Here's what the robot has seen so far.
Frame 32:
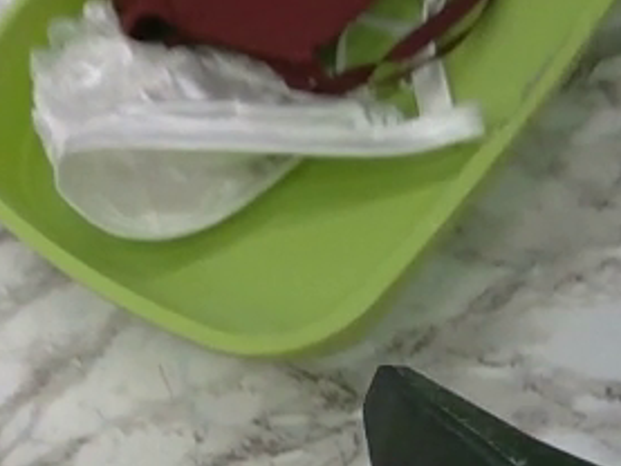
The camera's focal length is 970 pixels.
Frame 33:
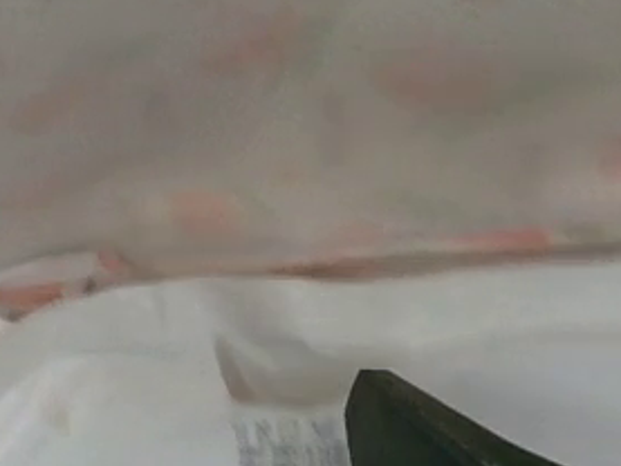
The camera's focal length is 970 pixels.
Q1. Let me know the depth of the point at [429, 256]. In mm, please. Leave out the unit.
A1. 272

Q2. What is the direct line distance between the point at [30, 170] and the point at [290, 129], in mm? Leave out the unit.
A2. 73

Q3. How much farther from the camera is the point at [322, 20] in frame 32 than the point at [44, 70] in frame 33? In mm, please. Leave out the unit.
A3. 288

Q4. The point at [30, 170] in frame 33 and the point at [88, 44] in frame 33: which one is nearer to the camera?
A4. point at [88, 44] in frame 33

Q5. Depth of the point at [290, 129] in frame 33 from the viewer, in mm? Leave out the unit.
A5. 274

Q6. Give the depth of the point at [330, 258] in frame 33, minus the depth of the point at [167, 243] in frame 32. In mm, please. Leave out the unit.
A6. -238

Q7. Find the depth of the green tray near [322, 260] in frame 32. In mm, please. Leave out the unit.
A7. 503

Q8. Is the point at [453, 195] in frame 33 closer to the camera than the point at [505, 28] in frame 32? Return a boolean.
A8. true

